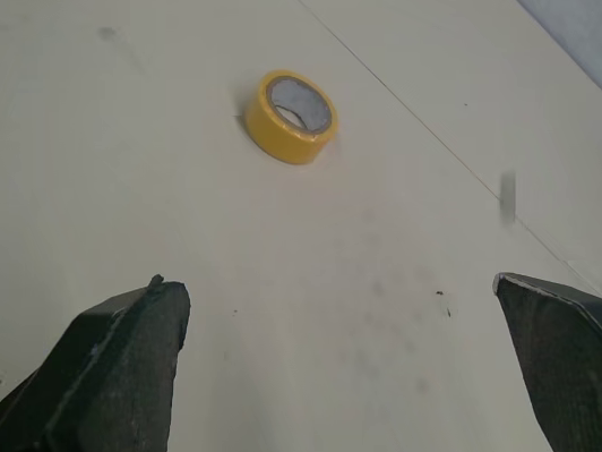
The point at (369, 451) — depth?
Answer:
0.170m
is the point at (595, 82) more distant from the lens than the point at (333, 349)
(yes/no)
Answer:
yes
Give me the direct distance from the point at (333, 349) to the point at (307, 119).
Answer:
0.116m
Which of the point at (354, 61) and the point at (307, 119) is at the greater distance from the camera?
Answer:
the point at (354, 61)
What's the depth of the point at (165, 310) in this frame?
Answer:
0.086m
